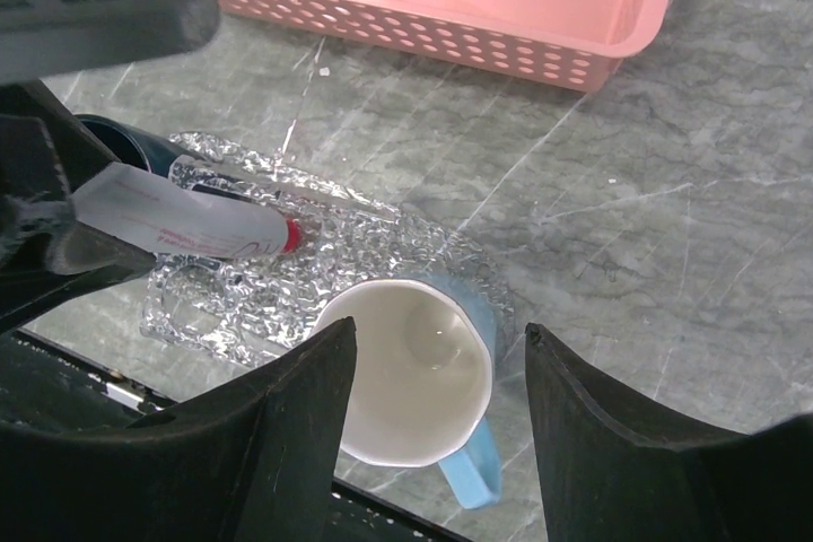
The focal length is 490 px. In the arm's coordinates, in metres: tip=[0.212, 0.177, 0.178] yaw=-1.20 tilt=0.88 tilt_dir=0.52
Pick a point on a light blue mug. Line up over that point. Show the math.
Light blue mug: at (416, 372)
Where the gripper would land: (465, 313)
Gap right in the image: about -0.051 m
Gap up in the image: about -0.050 m
Image right, in the arm's axes = (cos(yaw), sin(yaw)) = (cos(-1.20), sin(-1.20)) = (0.362, -0.932)
Image up, in the arm's axes = (-sin(yaw), cos(yaw)) = (0.932, 0.362)
Move = gap right * image right + gap up * image up = -0.051 * (0.362, -0.932) + (-0.050) * (0.932, 0.362) = (-0.065, 0.029) m
Goal = tip + move = (0.212, 0.177) + (-0.065, 0.029) = (0.147, 0.206) m
Length of the move = sqrt((-0.065)^2 + 0.029^2) = 0.071 m
Lined up to begin with (within 0.02 m)? 0.071 >= 0.02, so no
